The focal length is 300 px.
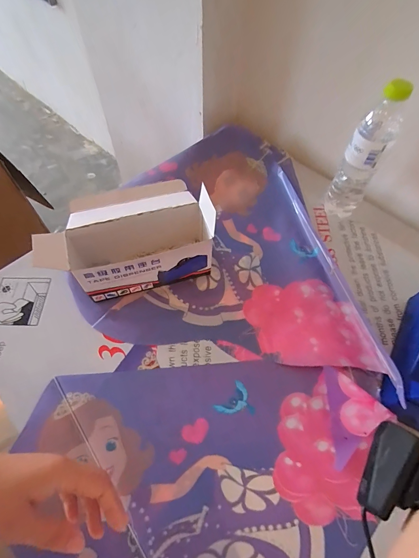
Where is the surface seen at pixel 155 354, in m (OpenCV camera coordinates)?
(-0.085, 0.118, 0.452)

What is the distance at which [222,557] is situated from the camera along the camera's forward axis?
1.053 ft

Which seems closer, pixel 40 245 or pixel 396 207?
pixel 40 245

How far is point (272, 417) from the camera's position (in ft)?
1.32

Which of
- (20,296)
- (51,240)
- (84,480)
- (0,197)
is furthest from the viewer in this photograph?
(0,197)

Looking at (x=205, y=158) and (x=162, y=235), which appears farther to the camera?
(x=205, y=158)

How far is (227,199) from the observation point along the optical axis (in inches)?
24.18

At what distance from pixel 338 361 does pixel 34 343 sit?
18.48 inches

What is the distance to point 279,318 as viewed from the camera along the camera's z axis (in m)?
0.48

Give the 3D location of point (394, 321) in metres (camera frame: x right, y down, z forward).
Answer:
(0.301, 0.070, 0.488)

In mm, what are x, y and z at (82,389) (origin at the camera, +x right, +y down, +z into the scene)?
(-186, 162, 420)

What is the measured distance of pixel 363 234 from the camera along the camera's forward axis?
0.57 m

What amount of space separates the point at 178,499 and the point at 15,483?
212mm

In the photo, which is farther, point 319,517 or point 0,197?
point 0,197

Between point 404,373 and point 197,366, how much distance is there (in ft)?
0.91

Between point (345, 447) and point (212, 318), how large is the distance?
25.5 centimetres

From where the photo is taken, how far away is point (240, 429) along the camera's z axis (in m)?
0.40

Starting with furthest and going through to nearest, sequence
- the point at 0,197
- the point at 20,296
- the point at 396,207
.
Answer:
the point at 0,197
the point at 396,207
the point at 20,296

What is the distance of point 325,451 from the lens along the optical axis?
1.257 ft

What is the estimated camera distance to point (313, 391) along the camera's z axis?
420 mm

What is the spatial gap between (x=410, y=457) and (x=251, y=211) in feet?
1.56

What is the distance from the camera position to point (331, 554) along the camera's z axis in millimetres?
325

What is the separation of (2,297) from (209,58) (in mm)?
613
